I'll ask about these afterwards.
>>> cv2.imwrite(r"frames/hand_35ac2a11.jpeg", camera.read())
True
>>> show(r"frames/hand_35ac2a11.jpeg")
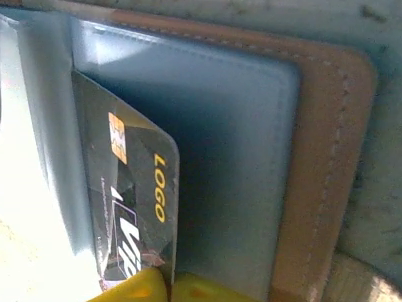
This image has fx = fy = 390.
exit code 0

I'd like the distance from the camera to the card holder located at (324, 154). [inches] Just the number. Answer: 2.8
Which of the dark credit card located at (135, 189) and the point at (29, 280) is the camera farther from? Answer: point at (29, 280)
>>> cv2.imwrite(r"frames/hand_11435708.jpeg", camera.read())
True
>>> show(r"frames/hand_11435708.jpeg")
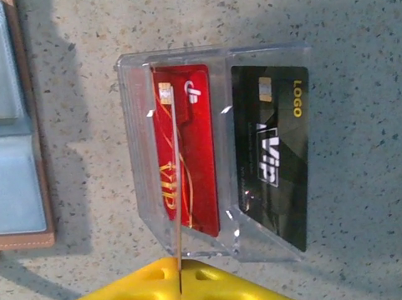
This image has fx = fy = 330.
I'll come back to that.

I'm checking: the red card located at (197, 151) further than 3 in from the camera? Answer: yep
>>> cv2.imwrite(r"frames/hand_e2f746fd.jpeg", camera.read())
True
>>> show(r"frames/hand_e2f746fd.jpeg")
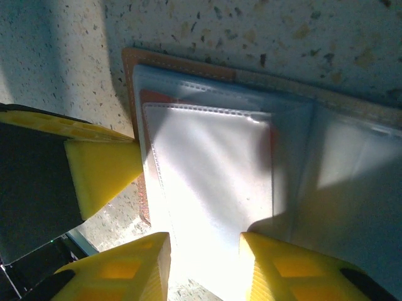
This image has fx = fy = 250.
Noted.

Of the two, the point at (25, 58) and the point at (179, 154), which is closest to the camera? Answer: point at (179, 154)
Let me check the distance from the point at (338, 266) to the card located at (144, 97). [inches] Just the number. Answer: 3.3
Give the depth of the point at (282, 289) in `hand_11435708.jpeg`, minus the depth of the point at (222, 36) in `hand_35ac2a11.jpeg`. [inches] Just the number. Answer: 6.7
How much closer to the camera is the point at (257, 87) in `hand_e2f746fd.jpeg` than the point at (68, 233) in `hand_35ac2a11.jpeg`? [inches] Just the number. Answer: 2.0
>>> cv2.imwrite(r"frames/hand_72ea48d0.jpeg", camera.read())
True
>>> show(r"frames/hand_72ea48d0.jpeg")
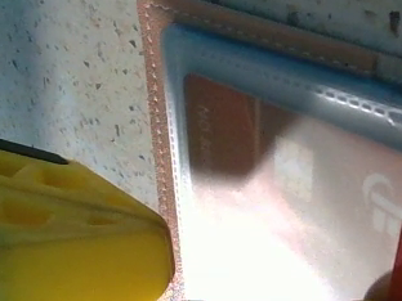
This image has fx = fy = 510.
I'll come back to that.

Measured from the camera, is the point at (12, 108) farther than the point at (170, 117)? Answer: yep
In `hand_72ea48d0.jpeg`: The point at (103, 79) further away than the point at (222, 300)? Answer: yep
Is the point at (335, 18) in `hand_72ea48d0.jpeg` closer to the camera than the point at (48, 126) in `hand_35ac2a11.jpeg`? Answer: yep
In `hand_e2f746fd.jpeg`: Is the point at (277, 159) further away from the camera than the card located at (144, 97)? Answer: nope
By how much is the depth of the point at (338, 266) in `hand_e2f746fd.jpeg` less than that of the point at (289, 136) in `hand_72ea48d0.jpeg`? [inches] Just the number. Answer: 0.9
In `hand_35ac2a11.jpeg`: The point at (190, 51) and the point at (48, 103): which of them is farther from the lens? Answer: point at (48, 103)
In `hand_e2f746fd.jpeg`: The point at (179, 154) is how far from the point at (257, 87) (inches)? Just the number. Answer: 1.6
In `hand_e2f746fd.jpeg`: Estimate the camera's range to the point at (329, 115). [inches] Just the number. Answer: 2.5
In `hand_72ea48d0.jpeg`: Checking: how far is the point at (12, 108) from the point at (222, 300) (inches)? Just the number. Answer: 5.9
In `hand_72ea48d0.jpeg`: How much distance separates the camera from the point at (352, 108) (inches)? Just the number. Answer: 2.9
